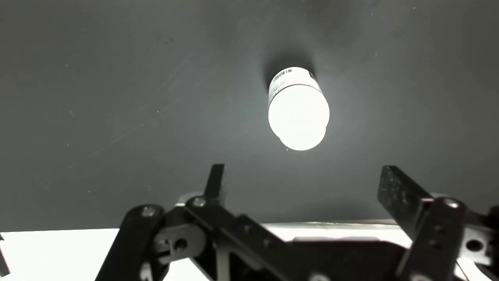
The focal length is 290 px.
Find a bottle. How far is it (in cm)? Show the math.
Location: (298, 111)
Opposite edges: (268, 108), (329, 108)
Size in the image = 329 - 268 = 61 px
True size ≈ 5.3 cm
Distance from the camera = focal length · true size / size in the image = 290 · 5.3 / 61 = 25.2 cm
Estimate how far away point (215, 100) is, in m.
0.335
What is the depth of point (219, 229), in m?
0.092
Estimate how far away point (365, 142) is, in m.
0.354
